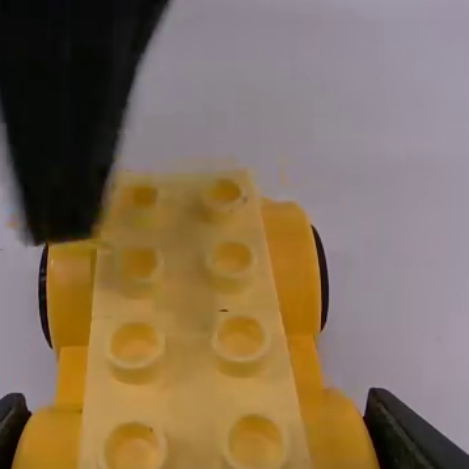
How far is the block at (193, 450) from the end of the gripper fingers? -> 0.026m
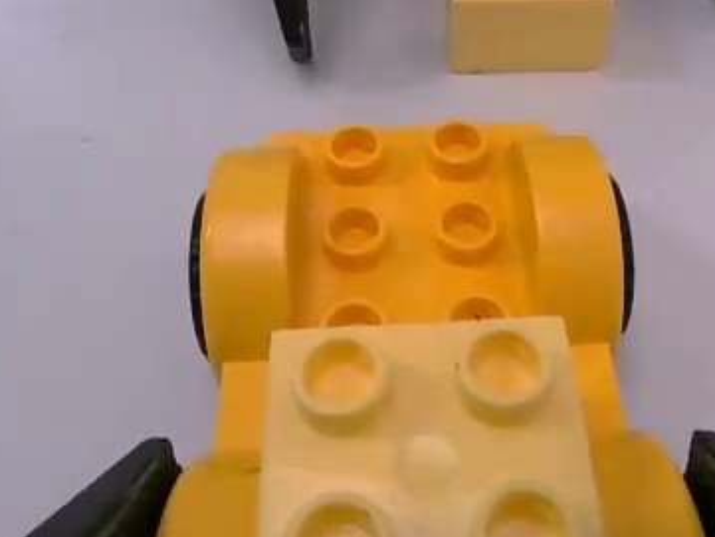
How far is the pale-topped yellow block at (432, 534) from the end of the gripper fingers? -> 0.025m
